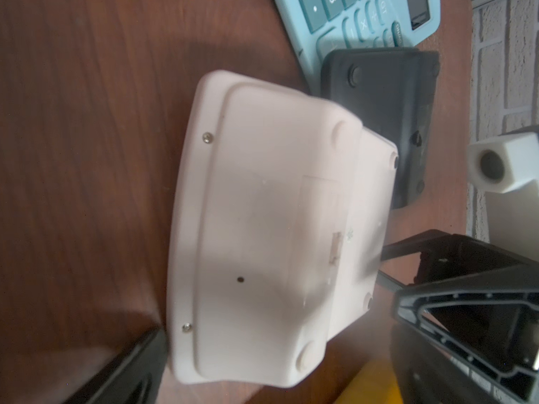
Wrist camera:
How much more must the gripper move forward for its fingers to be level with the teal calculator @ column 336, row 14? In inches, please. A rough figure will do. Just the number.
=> 4
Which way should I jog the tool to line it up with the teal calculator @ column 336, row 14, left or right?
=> right
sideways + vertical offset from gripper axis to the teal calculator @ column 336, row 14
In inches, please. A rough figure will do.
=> 1 right, then 5 up
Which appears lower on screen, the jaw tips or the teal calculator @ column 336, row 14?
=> the jaw tips
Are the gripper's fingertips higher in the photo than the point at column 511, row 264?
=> no
